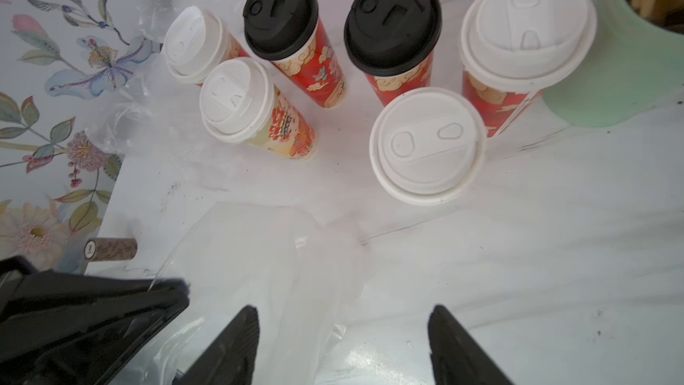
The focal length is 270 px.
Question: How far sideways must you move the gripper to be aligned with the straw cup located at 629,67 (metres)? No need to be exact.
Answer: 0.24 to the right

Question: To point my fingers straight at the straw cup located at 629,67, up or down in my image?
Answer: up

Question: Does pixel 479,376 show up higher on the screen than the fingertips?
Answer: no

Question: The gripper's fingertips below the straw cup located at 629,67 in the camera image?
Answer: yes

